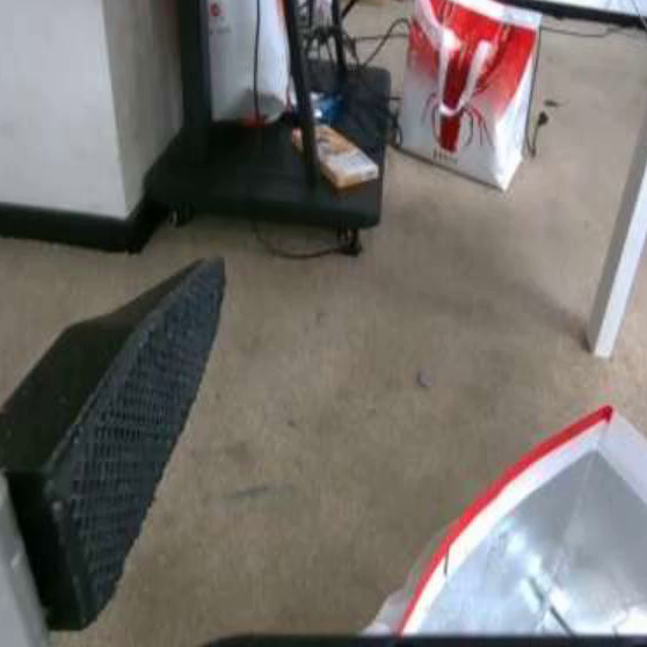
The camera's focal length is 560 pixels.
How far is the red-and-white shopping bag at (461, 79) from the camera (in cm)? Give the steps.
True span ≈ 28.5 cm
Opposite edges: (406, 72), (530, 89)
Span in the image = √((530 − 406)² + (89 − 72)²) = 125 px
Distance = focal length × true span ÷ span in the image = 560 × 28.5 ÷ 125 = 127.7 cm
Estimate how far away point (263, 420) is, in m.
0.735
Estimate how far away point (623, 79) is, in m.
2.147
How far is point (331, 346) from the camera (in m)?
0.855
